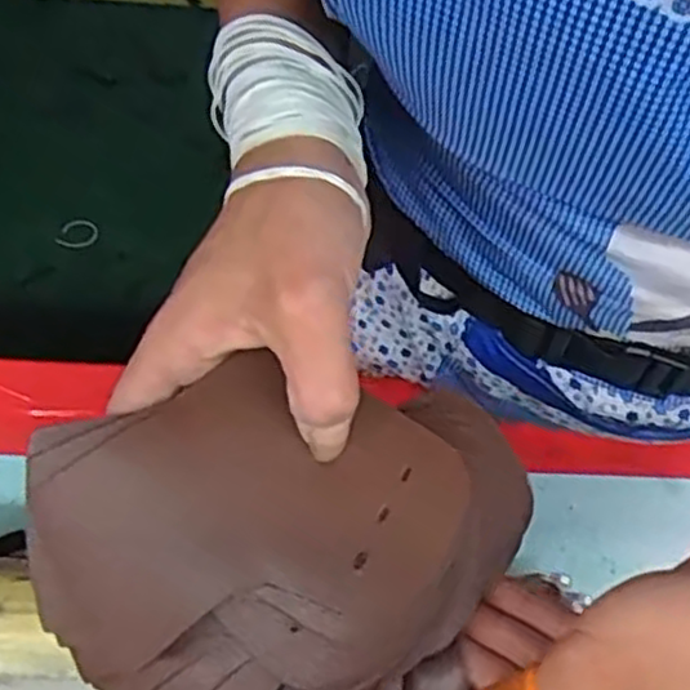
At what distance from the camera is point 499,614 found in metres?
0.31

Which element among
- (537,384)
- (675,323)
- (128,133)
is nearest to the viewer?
(675,323)

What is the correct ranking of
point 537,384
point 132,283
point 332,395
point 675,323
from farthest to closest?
point 132,283, point 537,384, point 675,323, point 332,395

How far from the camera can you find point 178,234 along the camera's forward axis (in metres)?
1.49

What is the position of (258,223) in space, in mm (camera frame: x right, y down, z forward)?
(-27, -38, 277)

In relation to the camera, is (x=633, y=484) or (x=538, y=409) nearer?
(x=538, y=409)

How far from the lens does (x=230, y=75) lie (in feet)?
1.02

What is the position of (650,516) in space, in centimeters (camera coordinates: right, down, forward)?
(17.4, 9.8, 48.8)

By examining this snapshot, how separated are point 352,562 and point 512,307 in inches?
6.17

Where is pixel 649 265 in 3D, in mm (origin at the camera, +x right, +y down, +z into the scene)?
(115, -30, 328)

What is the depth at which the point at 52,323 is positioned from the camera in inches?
52.25

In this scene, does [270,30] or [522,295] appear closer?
[270,30]

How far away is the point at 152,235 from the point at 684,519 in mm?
1133

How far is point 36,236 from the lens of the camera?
158.6 cm

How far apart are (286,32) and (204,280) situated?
9.8 cm

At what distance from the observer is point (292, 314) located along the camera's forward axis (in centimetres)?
26.1

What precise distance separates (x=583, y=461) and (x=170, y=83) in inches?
57.09

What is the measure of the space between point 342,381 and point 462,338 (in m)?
0.17

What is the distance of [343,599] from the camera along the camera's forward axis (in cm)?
27.5

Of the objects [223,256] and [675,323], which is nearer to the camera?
[223,256]

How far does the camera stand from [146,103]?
5.688 feet

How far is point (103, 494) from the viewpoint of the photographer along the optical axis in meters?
0.27

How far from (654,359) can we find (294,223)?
0.19 m
